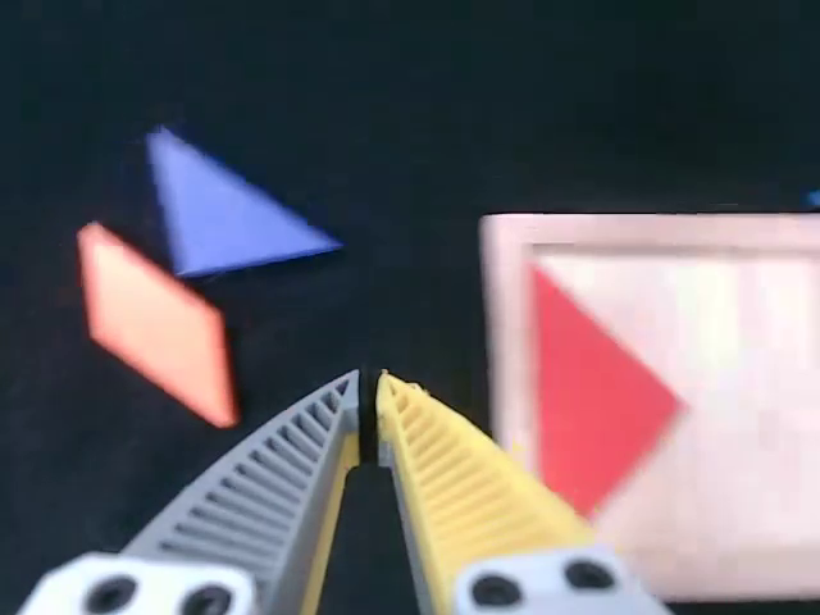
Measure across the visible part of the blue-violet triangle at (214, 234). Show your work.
True span: about 3.5 cm
Endpoints: (187, 275), (248, 184)
Span in pixels = sqrt((248 - 187)^2 + (275 - 184)^2) = 110 px
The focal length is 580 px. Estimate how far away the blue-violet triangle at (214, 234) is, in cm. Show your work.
Distance = focal length * true span / span in pixels = 580 * 3.5 / 110 = 18.5 cm
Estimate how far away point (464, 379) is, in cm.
19.1
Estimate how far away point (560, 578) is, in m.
0.073
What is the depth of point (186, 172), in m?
0.187
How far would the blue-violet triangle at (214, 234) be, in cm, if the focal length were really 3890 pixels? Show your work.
Distance = focal length * true span / span in pixels = 3890 * 3.5 / 110 = 123.8 cm
